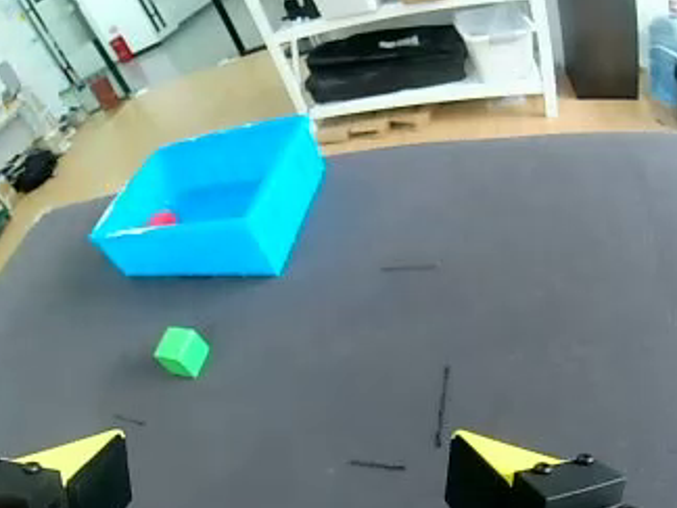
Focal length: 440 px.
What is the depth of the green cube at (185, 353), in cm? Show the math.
Actual span ≈ 4.5 cm
Opposite edges: (160, 336), (204, 365)
Span in the image = √((204 - 160)² + (365 - 336)²) = 53 px
Distance = focal length · actual span / span in the image = 440 · 4.5 / 53 = 37.4 cm
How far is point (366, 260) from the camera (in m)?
0.38
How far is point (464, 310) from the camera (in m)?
0.31
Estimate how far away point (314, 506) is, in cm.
25.5
